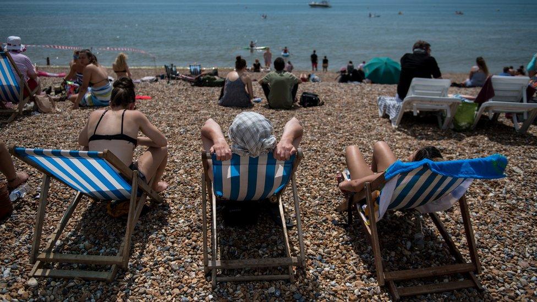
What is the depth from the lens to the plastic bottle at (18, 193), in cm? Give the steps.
Edges: (9, 198), (30, 186)
Physical span across the line of sight ~ 26.3 cm
Span in the image = sqrt((30 - 9)**2 + (198 - 186)**2) = 24 px
Focal length ~ 330 px
Distance from the camera = focal length * physical span / span in the image = 330 * 26.3 / 24 = 361.6 cm
